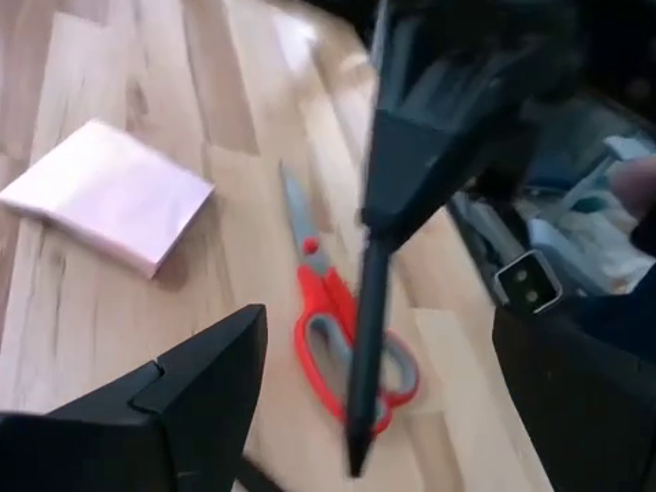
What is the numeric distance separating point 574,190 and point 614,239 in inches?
18.82

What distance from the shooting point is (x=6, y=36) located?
10.53 inches

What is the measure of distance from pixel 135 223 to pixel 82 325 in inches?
2.20

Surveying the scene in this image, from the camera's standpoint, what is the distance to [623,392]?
6.3 cm

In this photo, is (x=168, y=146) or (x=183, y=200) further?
(x=168, y=146)

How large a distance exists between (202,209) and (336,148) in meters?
0.15

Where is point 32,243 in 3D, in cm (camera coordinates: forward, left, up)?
(20.1, 13.1, 0.1)

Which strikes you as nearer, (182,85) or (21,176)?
(21,176)

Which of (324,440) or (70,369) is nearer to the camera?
(70,369)

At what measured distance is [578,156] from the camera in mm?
1645

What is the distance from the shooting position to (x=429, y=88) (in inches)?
5.29

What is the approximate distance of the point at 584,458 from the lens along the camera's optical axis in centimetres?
7.2

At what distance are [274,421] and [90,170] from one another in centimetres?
15.6

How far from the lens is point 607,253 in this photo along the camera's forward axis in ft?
6.38

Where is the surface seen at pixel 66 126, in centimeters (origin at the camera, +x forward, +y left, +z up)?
(25.0, 14.4, 6.6)

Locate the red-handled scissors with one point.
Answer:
(345, 343)

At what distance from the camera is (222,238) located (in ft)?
0.84

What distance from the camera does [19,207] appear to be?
0.20 metres
